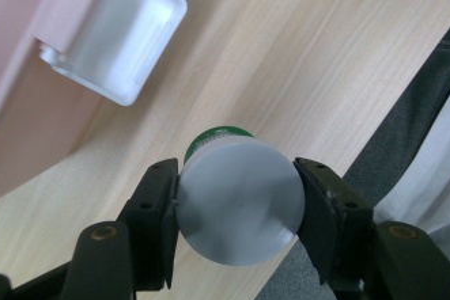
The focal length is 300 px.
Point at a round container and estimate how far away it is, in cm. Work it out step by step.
Pixel: (241, 189)
Endpoints: (184, 169), (292, 234)
Apparent size = √((292 - 184)² + (234 - 169)²) = 126 px
Real size ≈ 4.0 cm
Distance from the camera = focal length × real size / apparent size = 300 × 4.0 / 126 = 9.5 cm
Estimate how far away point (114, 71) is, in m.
0.109
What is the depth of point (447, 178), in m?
0.284
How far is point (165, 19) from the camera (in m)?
0.110
